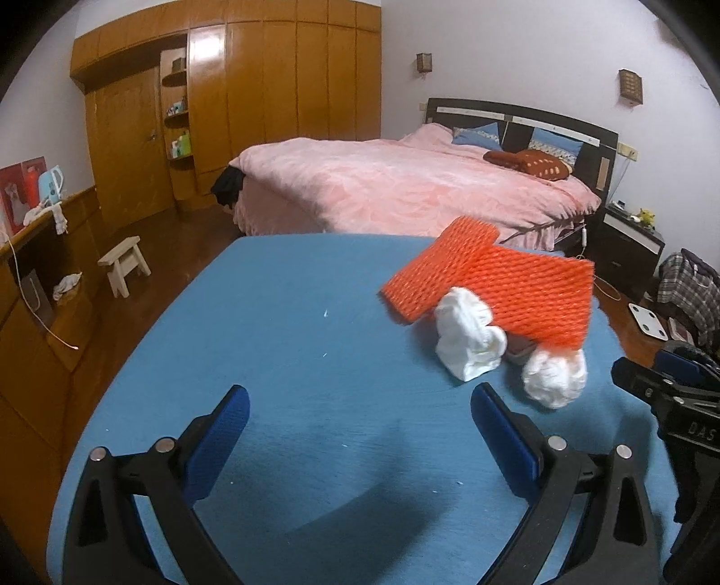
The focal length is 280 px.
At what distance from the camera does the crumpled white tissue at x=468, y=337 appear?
about 19 cm

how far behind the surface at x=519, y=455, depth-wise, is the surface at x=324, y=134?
about 265 cm

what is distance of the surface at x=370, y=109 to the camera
about 279 cm

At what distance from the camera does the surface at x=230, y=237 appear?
about 177 cm

